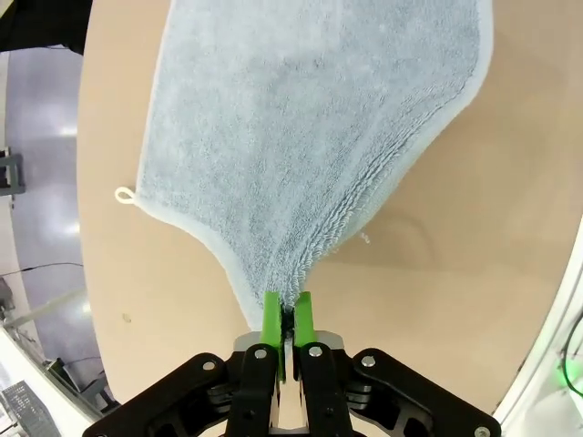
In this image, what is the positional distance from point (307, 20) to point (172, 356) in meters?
0.436

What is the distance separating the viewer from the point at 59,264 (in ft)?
6.617

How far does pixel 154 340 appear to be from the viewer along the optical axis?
42.4 cm

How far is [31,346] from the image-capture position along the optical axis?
2.807 m

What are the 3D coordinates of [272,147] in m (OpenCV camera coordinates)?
(-0.014, -0.066, 0.276)

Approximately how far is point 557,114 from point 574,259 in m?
0.239

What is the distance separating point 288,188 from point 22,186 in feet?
9.224

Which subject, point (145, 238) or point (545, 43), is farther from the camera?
point (145, 238)

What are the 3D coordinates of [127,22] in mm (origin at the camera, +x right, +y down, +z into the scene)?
(-200, -250, 317)

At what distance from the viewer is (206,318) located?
371mm

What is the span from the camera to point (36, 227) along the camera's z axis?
205.2cm

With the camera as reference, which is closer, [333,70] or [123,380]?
[333,70]

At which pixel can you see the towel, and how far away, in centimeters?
(310,137), 26.2 centimeters

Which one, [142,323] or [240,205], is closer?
[240,205]

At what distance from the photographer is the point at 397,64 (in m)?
0.223

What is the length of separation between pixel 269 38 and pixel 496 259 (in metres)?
0.271

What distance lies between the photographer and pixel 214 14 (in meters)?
0.273

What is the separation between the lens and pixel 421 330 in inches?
10.96
